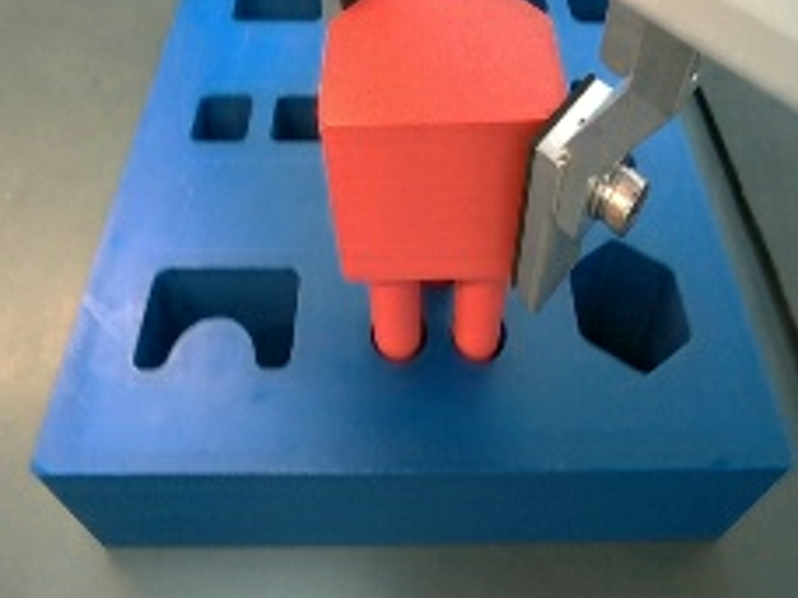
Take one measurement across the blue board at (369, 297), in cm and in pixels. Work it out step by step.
Physical size ≈ 23.6 cm
Edges: (114, 215), (781, 429)
Size in pixels = √((781 − 114)² + (429 − 215)²) = 700 px
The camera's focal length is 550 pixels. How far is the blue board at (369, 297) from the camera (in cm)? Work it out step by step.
Distance = focal length × physical size / size in pixels = 550 × 23.6 / 700 = 18.5 cm
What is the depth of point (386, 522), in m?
0.186
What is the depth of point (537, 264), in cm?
12.4
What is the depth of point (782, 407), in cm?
23.5
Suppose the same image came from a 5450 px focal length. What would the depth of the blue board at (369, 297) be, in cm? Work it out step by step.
Distance = focal length × physical size / size in pixels = 5450 × 23.6 / 700 = 183.7 cm
